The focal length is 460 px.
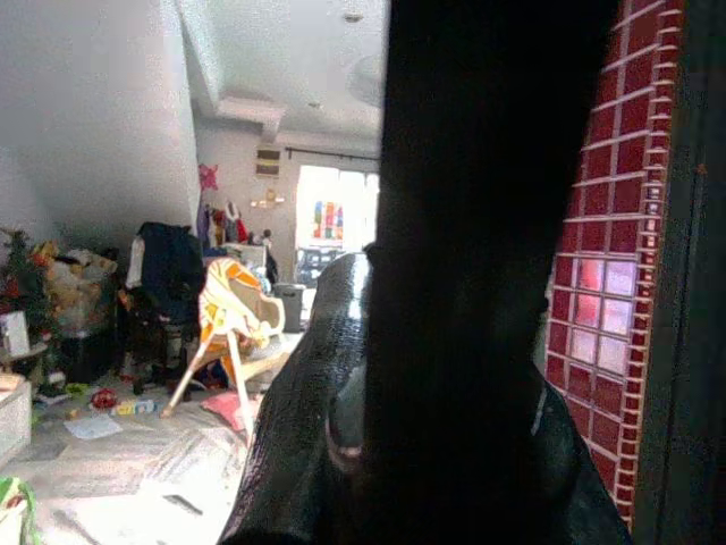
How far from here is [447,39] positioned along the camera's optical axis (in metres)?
0.041

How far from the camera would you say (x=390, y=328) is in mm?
53

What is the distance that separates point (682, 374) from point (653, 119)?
286mm

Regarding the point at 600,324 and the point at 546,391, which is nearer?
the point at 546,391

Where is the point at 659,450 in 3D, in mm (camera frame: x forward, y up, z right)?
(519, -202, 331)

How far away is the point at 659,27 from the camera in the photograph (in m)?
0.518

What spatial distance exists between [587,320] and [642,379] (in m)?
0.098

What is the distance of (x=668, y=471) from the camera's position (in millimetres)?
522

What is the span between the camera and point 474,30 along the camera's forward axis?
4.0cm

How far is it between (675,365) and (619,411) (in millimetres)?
79

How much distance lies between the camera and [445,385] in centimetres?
5.6

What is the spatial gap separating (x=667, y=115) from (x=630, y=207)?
105mm

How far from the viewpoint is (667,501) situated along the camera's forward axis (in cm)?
52.7

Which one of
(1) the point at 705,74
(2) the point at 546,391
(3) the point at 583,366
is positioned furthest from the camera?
(3) the point at 583,366

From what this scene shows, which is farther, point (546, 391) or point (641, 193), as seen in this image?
point (641, 193)

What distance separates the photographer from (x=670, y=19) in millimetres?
506

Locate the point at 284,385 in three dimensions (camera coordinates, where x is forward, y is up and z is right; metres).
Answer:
(0.071, -0.018, -0.012)

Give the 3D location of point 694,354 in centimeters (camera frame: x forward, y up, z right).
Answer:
(50.8, -9.3, 36.3)

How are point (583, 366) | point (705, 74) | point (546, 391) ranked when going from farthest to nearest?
point (583, 366), point (705, 74), point (546, 391)

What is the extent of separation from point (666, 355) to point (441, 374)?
564 millimetres

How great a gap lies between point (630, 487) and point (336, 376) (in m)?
0.593

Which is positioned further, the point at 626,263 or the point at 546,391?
the point at 626,263

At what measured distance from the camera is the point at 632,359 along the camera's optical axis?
1.731 feet
